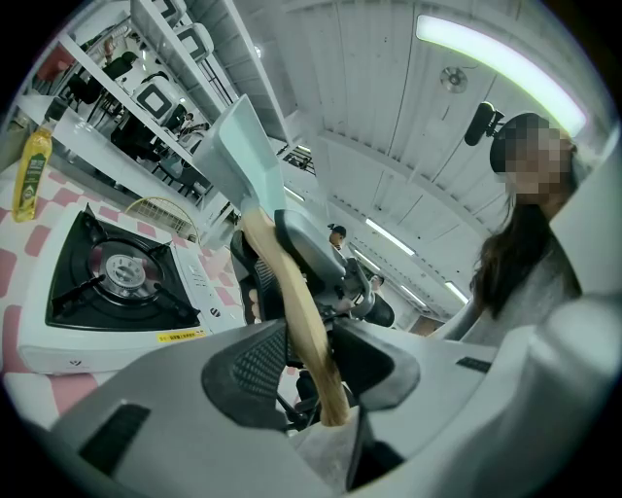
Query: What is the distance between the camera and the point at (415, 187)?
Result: 5.6 feet
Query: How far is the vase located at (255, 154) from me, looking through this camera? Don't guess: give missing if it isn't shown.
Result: missing
